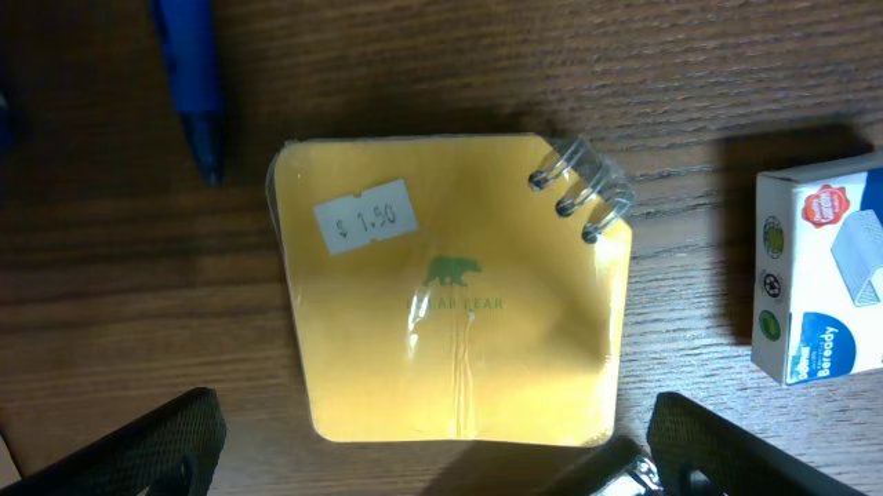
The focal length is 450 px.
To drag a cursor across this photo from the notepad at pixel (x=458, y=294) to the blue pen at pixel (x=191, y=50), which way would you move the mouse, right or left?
left

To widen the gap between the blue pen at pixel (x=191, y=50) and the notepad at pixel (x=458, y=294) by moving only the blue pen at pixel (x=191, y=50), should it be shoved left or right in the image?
left

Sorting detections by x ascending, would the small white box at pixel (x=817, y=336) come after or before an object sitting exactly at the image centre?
after

